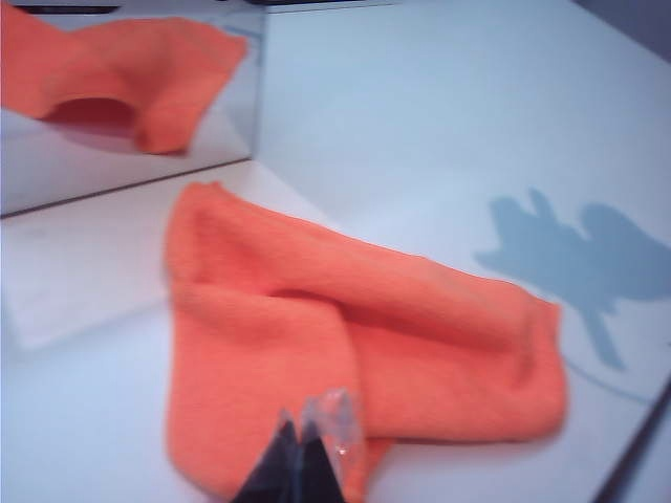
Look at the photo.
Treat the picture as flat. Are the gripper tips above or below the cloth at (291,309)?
below
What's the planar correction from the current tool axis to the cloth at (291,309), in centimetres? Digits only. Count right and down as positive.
(-2.3, 8.6)
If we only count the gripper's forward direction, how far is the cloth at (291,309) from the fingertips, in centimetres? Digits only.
16.5
